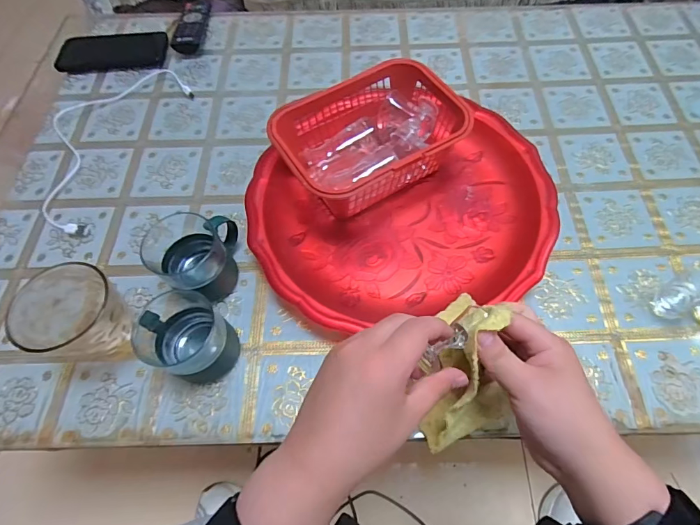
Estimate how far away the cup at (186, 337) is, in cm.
40.4
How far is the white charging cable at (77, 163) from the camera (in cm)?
57.4
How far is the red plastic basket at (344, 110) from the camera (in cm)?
49.8
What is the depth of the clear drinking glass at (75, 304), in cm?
40.0
